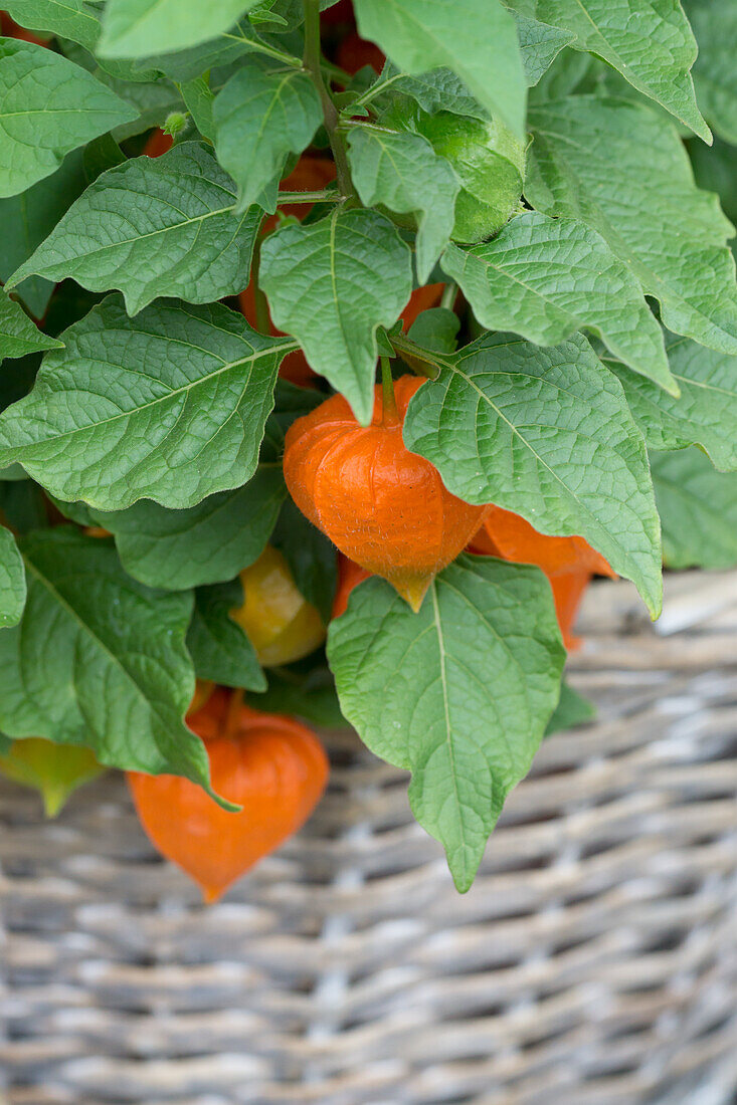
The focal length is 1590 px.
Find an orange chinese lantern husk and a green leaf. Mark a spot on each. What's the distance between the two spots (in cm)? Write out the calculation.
Orange chinese lantern husk: pixel (377, 493), depth ≈ 35.1 cm
Green leaf: pixel (453, 692), depth ≈ 38.9 cm
Gap across the image ≈ 5.1 cm
Depth gap = 38.9 - 35.1 = 3.8 cm
Distance = √(gap across the image² + depth gap²) = √(5.1² + 3.8²) = 6.4 cm
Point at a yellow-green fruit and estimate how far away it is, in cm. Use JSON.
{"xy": [479, 170], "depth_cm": 34.0}
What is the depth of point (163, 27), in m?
0.271
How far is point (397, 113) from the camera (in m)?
0.341
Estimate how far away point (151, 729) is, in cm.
41.6
